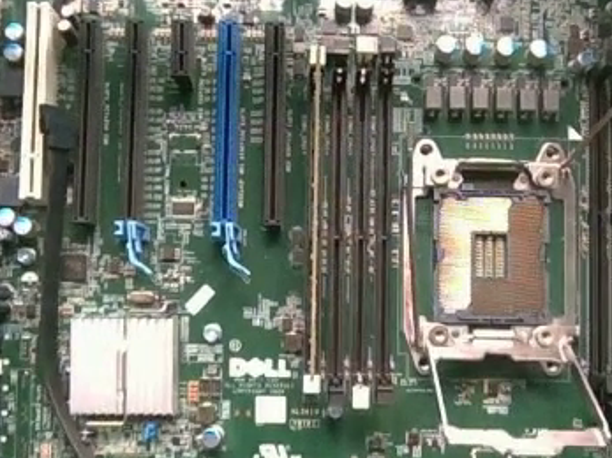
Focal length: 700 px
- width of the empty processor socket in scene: 4.7 centimeters.
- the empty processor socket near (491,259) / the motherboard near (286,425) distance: 11.5 centimeters.
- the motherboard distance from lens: 30.2 centimeters.
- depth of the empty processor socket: 30.4 centimeters.
